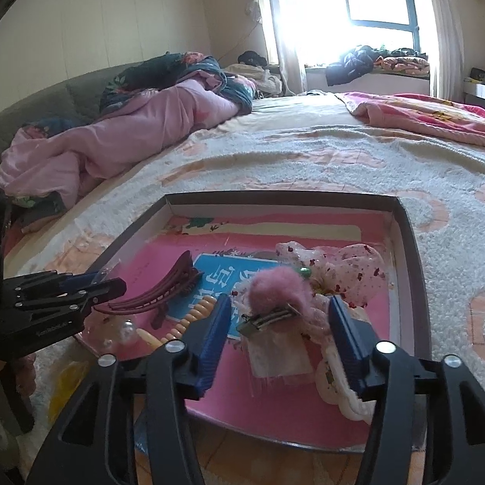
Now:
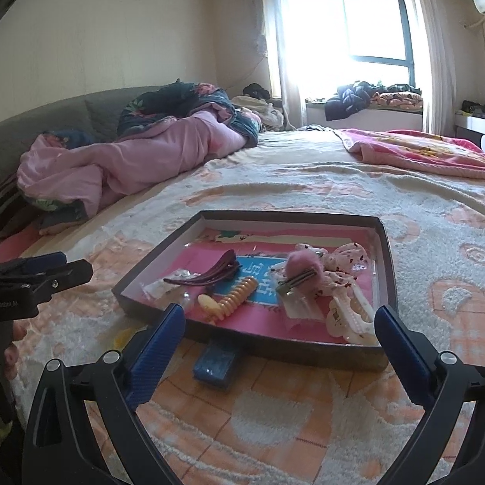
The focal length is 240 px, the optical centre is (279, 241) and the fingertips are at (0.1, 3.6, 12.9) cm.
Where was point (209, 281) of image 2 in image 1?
[157, 300]
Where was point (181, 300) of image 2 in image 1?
[122, 331]
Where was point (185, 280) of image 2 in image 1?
[118, 307]
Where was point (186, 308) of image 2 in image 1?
[129, 340]
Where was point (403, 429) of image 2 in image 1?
out of view
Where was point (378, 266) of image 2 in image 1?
[397, 272]
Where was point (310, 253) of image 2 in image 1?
[290, 273]
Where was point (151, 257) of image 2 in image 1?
[103, 260]
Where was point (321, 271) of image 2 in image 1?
[305, 305]
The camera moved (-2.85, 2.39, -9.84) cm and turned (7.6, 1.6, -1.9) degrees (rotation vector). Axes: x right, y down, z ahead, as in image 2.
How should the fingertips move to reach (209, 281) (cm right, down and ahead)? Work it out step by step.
In image 1: (157, 300)
Lens distortion: too large to triangulate
Estimated depth ≈ 26.0 cm
Right of the camera ≈ -7.8 cm
Down from the camera ≈ 4.4 cm
From the fingertips = (right, down, depth) − fingertips = (-7.8, 4.4, 26.0) − (0.1, 3.6, 12.9) = (-7.9, 0.8, 13.1) cm
If I closed now, would that point be between the fingertips? no
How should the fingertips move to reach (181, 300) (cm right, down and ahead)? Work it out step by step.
In image 1: (122, 331)
Lens distortion: too large to triangulate
Estimated depth ≈ 23.5 cm
Right of the camera ≈ -10.5 cm
Down from the camera ≈ 6.3 cm
From the fingertips = (right, down, depth) − fingertips = (-10.5, 6.3, 23.5) − (0.1, 3.6, 12.9) = (-10.6, 2.7, 10.6) cm
If I closed now, would that point be between the fingertips? no
